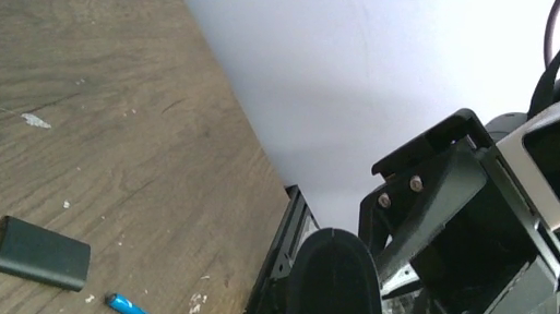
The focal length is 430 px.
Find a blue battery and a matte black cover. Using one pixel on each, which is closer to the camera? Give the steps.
Blue battery: pixel (115, 300), depth ≈ 34.3 cm
Matte black cover: pixel (35, 253), depth ≈ 29.3 cm
Depths: 29.3 < 34.3
Closer to the camera: matte black cover
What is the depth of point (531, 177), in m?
0.195
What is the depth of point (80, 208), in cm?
35.1
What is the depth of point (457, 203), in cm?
17.9
